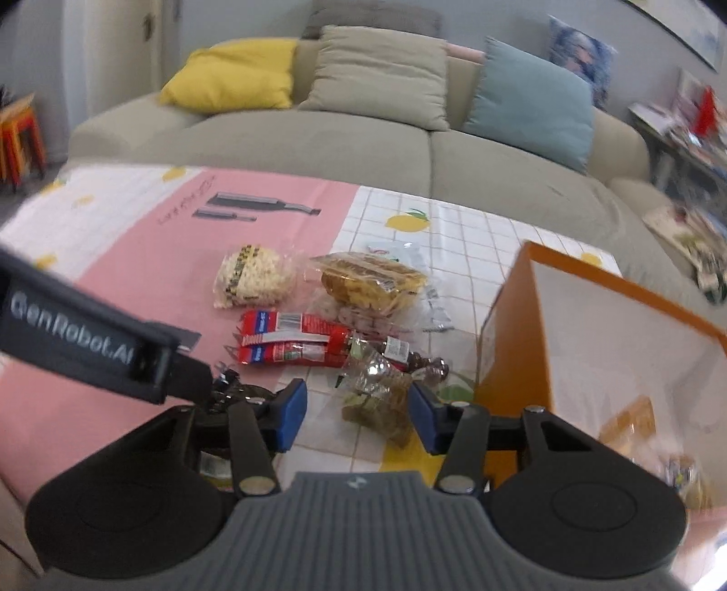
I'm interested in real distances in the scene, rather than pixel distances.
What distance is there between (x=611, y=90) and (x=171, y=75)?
2.970m

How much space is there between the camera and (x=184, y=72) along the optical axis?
798 mm

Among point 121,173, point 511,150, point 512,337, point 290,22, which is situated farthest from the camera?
point 290,22

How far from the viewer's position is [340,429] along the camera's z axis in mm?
231

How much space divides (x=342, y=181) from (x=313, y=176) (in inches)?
2.02

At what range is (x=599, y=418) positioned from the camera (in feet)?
0.825

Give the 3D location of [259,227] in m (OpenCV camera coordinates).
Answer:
(-0.126, -0.099, 0.409)

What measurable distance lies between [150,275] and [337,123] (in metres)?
0.636

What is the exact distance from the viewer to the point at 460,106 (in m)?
0.936

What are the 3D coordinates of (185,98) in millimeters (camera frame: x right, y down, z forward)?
(-524, -627, 784)

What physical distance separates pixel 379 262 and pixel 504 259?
211mm

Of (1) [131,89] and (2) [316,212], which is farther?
(1) [131,89]

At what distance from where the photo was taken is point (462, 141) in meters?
0.813

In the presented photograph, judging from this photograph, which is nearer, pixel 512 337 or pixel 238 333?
pixel 512 337

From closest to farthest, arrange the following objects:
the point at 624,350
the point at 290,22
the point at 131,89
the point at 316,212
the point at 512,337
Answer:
the point at 512,337
the point at 624,350
the point at 316,212
the point at 290,22
the point at 131,89

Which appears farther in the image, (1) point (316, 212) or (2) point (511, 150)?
(2) point (511, 150)

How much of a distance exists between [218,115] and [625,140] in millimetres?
1461

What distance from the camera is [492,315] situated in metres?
0.279

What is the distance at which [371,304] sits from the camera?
0.896 ft

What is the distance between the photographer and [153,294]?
0.304m

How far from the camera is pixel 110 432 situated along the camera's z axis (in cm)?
19.4

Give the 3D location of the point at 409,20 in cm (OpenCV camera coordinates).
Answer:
(18.1, -103.1, 89.1)

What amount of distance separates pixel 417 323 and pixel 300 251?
15.5cm
